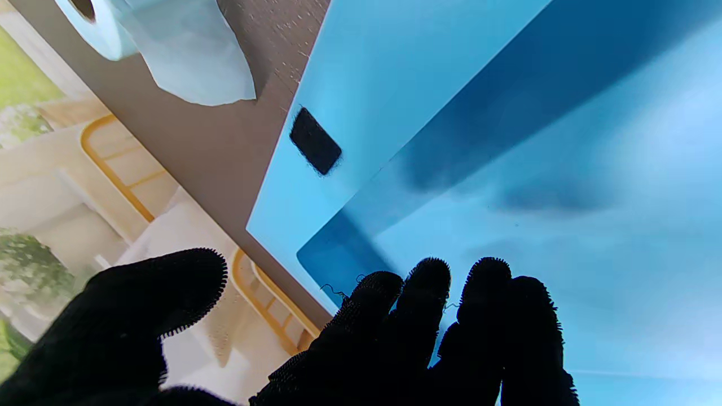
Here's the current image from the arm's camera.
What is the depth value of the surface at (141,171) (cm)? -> 46.6cm
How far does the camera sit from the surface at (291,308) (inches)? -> 20.2in
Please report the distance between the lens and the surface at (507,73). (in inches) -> 5.0in
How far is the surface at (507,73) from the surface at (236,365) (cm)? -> 46.7cm
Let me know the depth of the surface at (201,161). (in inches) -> 15.1in
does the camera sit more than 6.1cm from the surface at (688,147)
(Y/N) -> Y
